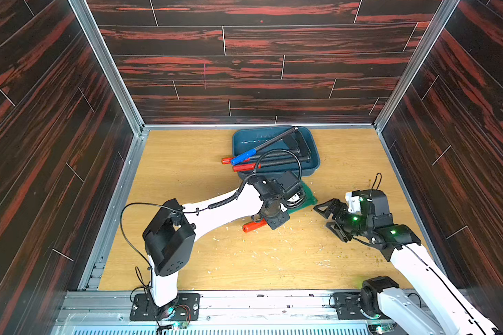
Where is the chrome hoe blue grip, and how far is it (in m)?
(245, 156), 0.978 m
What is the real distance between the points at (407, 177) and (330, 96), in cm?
46.8
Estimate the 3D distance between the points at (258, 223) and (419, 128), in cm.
72.8
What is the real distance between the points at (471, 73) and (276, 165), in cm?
67.7
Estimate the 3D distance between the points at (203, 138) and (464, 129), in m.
0.97
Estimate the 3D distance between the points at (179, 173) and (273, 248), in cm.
49.4
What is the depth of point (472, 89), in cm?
73.9
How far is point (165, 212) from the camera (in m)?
0.48
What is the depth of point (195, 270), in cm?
82.9
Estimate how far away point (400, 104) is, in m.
1.10
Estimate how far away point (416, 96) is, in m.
0.99
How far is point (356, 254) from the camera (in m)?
0.85
